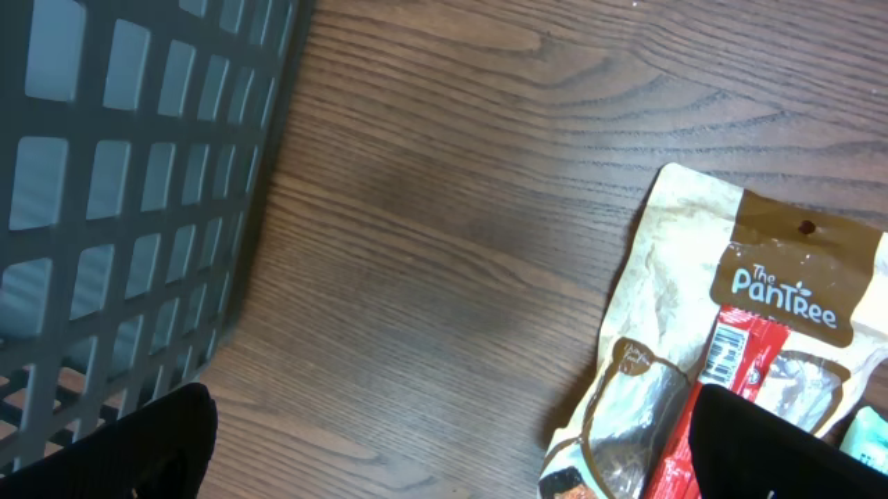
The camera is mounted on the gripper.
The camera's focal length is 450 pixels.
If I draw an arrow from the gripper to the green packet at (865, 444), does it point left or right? Right.
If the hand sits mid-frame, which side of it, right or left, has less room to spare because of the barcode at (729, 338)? Right.
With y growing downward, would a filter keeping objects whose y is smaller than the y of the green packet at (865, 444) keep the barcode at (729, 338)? Yes.
